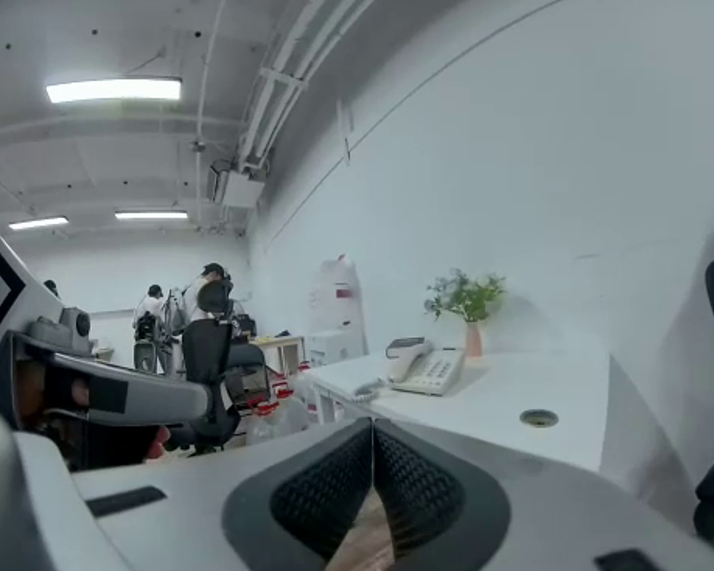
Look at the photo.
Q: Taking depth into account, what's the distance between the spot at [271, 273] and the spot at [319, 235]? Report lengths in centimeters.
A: about 185.1 cm
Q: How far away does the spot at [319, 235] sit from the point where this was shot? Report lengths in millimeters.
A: about 2186 mm
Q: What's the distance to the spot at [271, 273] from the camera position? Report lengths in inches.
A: about 145.9 in
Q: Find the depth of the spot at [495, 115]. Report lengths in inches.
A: about 31.3 in
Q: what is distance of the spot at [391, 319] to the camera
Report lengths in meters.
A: about 1.356 m
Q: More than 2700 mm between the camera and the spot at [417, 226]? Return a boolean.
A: false
